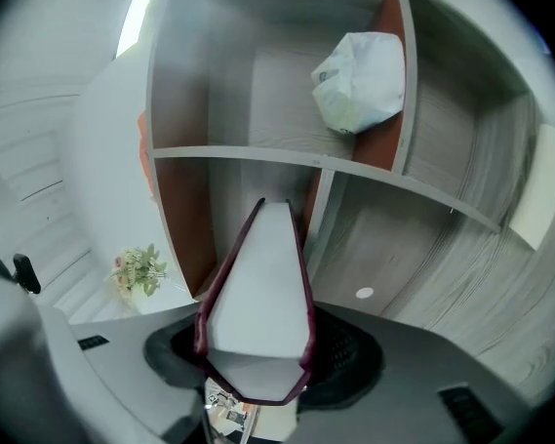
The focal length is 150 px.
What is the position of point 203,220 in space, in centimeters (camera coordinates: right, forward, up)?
(-15.6, 28.9, 0.5)

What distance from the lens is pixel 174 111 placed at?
0.153 m

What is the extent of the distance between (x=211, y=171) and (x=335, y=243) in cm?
30.9

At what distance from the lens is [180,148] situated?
0.141m

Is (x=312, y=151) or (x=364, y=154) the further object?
(x=312, y=151)

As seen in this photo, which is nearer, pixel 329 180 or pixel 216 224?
pixel 329 180

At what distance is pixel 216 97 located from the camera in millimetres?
217

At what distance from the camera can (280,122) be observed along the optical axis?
0.231m

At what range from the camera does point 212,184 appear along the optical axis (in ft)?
0.963

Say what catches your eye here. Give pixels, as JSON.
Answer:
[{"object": "book", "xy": [260, 293]}]

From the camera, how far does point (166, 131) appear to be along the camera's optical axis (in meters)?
0.152

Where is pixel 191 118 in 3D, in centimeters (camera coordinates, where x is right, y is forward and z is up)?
(-13.8, 19.3, 17.3)

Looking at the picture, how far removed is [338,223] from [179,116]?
0.343 metres

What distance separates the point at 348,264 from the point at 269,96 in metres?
0.394

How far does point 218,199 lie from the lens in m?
0.309

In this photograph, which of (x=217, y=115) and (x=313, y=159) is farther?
(x=217, y=115)

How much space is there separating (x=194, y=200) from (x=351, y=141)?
0.302 metres

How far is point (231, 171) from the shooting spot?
275 millimetres
